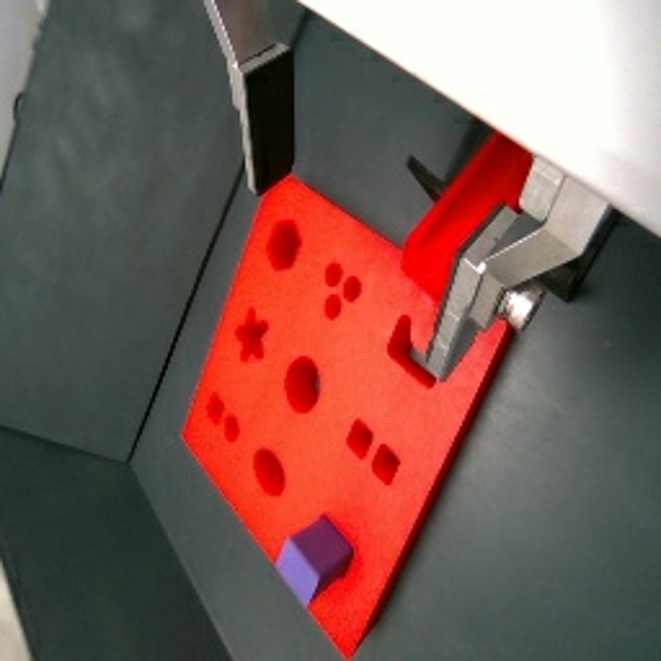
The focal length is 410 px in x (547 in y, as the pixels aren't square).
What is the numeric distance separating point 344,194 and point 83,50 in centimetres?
27.6

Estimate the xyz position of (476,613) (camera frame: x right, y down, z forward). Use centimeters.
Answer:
(12.0, 16.5, 31.4)

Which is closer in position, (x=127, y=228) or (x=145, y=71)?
(x=145, y=71)

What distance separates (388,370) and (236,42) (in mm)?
219

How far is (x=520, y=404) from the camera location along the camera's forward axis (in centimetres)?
30.5

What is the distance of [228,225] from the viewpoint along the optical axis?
46.8 centimetres

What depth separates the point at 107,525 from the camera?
47.6cm

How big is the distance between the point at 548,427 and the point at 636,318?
0.08m

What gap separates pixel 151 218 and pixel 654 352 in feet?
1.52

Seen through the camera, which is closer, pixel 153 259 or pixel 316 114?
pixel 316 114

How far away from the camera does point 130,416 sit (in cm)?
52.0

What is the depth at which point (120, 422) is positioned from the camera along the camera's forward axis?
1.706 ft

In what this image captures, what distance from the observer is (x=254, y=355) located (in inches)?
14.93

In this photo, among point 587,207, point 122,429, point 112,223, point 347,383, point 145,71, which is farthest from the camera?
point 122,429

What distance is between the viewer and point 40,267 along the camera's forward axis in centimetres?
44.4

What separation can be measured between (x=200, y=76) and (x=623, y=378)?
1.394 ft

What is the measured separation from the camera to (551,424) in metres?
0.29

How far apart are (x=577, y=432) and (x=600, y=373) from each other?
35 mm

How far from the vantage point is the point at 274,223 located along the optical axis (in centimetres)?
37.0

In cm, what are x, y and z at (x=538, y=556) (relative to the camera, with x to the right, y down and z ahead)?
(15.8, 12.3, 29.4)

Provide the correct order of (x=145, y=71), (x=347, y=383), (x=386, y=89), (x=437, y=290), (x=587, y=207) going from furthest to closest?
(x=145, y=71), (x=386, y=89), (x=347, y=383), (x=437, y=290), (x=587, y=207)

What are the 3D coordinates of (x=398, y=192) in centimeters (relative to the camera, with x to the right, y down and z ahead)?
(6.9, -9.5, 36.3)

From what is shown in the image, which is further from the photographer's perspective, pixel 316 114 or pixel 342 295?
pixel 316 114
